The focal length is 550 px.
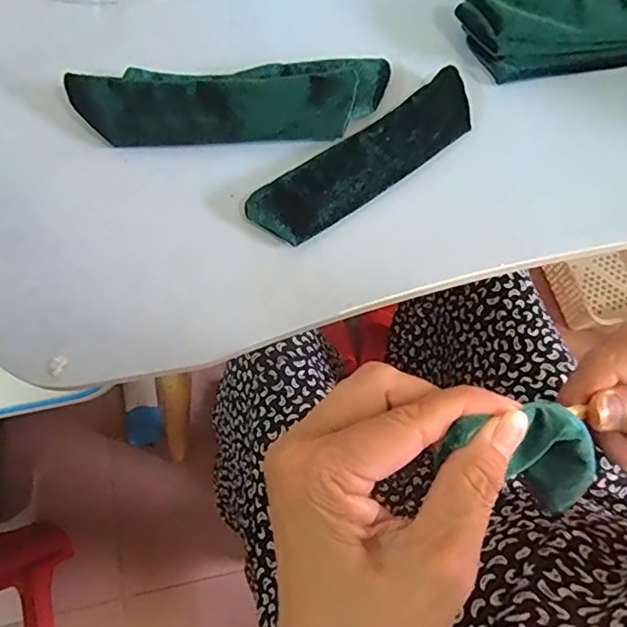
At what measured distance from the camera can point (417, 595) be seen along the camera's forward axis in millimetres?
172

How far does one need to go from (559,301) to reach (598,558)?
2.633 ft

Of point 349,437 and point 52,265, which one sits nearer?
point 349,437

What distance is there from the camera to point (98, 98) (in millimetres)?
343

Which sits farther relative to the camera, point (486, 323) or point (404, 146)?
point (486, 323)

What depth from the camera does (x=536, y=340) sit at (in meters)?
0.54

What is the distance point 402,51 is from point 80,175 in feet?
0.79

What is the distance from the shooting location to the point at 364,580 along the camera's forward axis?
0.571 ft

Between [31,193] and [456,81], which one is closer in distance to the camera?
[31,193]

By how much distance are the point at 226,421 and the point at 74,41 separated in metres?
0.41

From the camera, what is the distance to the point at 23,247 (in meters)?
0.33

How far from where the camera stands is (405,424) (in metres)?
0.19

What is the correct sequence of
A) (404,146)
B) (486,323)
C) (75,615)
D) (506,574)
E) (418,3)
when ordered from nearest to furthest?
1. (506,574)
2. (404,146)
3. (418,3)
4. (486,323)
5. (75,615)

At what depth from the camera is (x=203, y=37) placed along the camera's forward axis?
15.26 inches

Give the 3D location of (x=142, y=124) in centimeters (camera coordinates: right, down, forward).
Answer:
(-10.7, -11.8, 34.6)

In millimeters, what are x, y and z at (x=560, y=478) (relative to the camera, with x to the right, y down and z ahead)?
(122, 81, 273)

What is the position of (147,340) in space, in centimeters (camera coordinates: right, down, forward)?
(-9.6, 1.6, 31.8)

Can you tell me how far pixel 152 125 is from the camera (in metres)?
0.35

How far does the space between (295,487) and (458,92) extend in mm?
297

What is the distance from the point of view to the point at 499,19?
1.217 feet

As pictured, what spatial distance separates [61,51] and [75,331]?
196 mm

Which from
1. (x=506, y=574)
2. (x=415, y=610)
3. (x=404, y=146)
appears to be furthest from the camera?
(x=404, y=146)

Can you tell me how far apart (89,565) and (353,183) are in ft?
2.70
